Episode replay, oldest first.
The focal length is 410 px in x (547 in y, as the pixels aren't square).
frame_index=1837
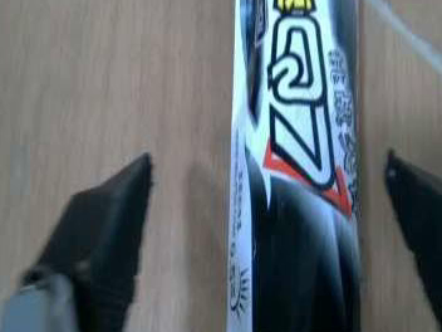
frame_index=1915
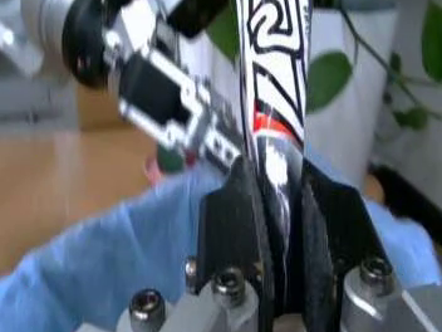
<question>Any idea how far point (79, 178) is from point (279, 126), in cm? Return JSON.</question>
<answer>{"result_cm": 105.1}</answer>
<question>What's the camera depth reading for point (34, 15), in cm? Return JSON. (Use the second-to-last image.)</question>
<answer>{"result_cm": 19.3}</answer>
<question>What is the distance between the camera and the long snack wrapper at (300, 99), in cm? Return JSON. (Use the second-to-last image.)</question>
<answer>{"result_cm": 12.4}</answer>
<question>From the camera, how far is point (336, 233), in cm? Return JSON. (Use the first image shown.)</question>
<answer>{"result_cm": 11.5}</answer>
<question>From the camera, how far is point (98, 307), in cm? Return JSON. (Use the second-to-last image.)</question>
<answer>{"result_cm": 8.4}</answer>
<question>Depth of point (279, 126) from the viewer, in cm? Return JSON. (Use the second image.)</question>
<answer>{"result_cm": 13.2}</answer>
